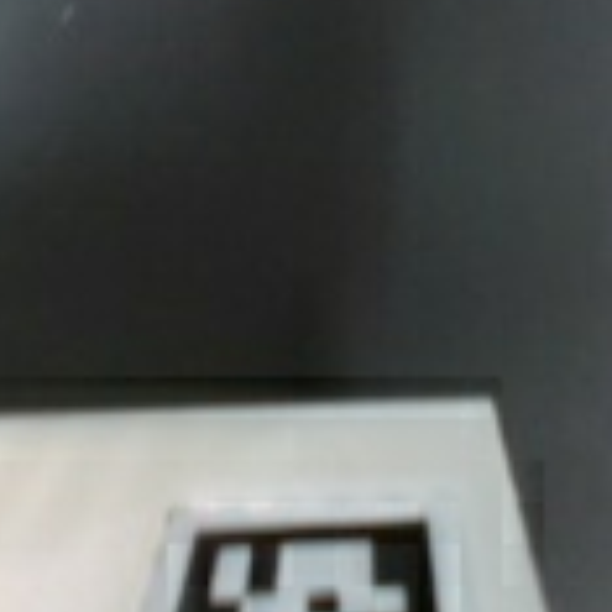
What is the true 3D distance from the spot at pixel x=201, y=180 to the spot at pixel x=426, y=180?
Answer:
1.2 in
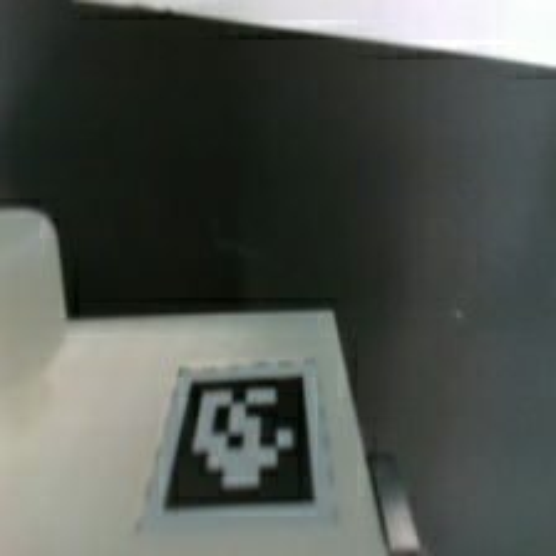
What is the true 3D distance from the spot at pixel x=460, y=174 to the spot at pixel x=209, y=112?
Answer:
2.7 in
